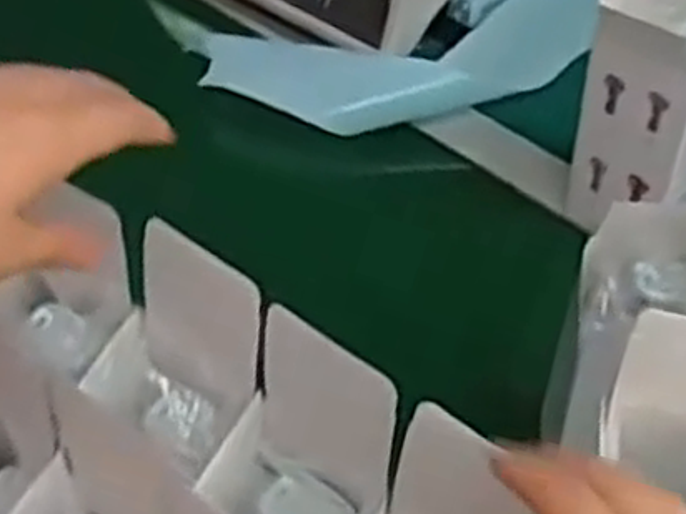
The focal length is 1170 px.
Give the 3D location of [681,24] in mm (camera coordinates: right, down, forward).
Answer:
(207, -142, 722)

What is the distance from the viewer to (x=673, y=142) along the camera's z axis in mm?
733

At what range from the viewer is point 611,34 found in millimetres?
710

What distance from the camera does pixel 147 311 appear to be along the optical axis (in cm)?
54.1

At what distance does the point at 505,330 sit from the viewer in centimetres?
95.2

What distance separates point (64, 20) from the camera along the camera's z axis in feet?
3.47

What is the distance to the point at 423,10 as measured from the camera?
3.012ft

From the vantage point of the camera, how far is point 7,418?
0.51 metres

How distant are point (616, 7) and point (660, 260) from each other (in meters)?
0.17

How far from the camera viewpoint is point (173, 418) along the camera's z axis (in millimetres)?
531

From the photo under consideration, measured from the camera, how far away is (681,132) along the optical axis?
727 millimetres

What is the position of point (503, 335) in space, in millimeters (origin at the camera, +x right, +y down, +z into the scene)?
(130, 64, 953)

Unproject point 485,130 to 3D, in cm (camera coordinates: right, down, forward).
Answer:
(10.8, -9.7, 89.9)
